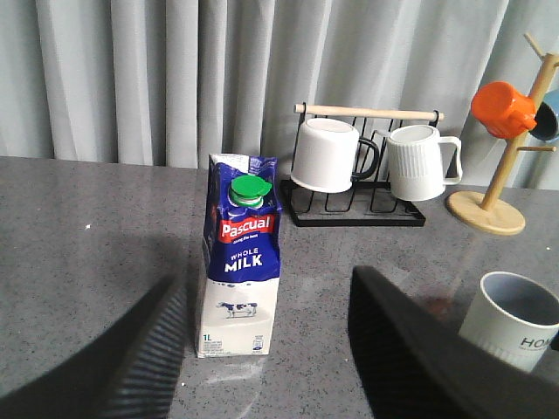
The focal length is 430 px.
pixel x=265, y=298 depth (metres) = 0.41
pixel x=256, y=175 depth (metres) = 0.39
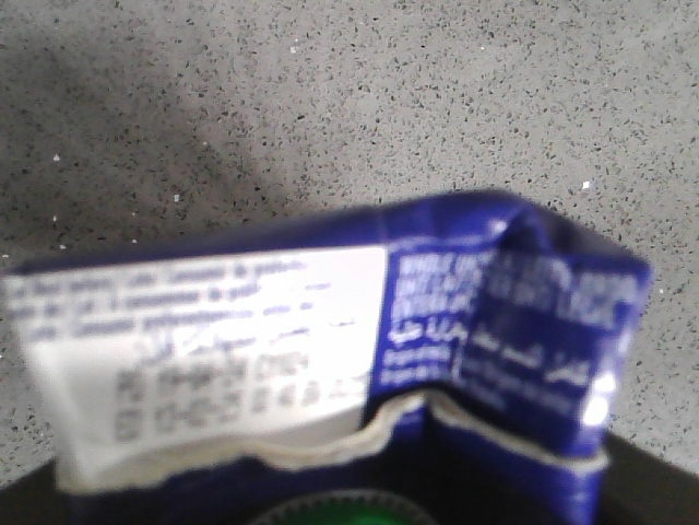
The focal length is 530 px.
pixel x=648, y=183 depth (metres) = 0.28
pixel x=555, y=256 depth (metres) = 0.06
